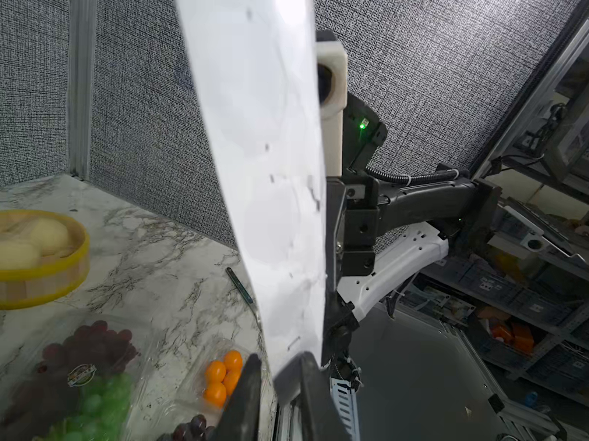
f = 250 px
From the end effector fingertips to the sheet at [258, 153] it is 7.7 cm.
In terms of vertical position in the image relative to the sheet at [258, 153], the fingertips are further down.
